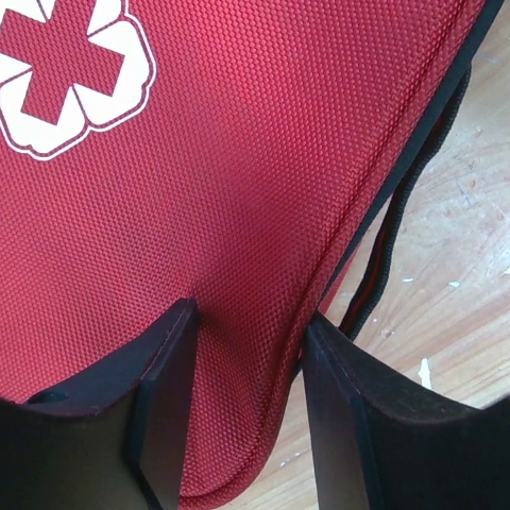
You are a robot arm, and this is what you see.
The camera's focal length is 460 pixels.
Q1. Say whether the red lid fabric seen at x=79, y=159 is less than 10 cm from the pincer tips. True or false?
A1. True

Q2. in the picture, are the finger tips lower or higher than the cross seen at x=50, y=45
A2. Lower

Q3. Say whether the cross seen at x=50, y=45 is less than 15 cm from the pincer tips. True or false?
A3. True

